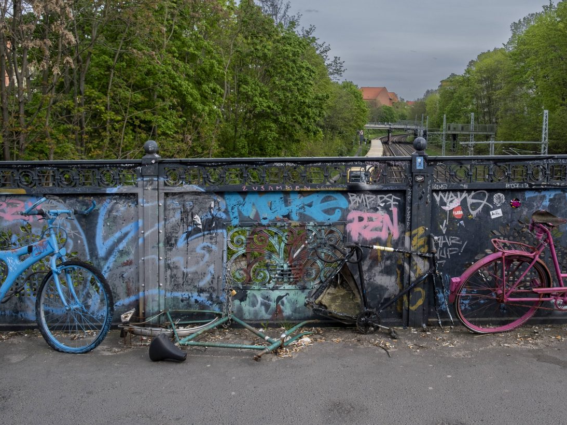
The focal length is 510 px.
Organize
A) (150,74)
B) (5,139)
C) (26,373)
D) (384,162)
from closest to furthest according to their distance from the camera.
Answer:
(26,373), (384,162), (5,139), (150,74)

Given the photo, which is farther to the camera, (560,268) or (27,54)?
(27,54)

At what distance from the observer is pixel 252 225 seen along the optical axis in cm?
526

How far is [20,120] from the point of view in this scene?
11.4 m

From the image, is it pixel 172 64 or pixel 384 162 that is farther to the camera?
pixel 172 64

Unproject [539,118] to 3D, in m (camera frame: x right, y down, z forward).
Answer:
(28.38, -10.45, 55.71)

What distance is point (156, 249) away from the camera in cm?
527

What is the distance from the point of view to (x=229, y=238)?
529cm

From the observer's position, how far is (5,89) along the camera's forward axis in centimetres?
1118

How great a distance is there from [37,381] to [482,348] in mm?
3971

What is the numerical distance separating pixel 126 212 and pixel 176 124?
16.9m

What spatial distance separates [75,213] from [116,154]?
12.6 metres

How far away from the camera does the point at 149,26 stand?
632 inches

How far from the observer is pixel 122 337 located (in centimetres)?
502

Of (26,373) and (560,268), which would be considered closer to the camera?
(26,373)

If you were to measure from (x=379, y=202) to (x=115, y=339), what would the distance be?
3.03 meters

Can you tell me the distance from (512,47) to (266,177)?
8193 cm

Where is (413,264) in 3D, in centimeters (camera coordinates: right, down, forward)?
(134, 54, 520)

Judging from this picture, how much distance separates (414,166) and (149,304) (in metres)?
3.09

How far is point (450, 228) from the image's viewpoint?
528cm

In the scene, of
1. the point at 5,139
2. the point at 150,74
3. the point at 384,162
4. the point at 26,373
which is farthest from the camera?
the point at 150,74

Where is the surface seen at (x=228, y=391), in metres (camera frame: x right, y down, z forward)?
(-0.44, 1.42, 4.02)

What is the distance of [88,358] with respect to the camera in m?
4.68
